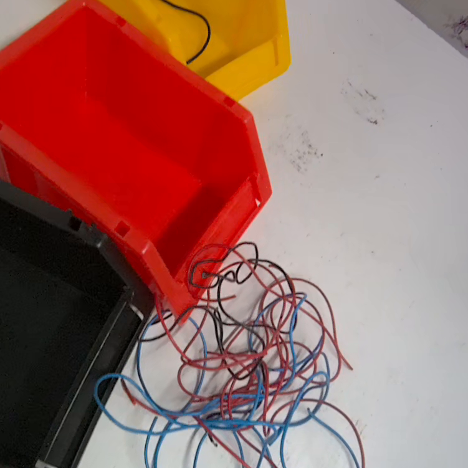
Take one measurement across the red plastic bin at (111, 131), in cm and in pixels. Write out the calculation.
Real span ≈ 18.6 cm
Edges: (2, 50), (241, 234)
Apparent span = √((241 − 2)² + (234 − 50)²) = 302 px
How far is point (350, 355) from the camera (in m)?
0.313
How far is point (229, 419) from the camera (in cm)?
27.1
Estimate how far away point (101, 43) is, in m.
0.298
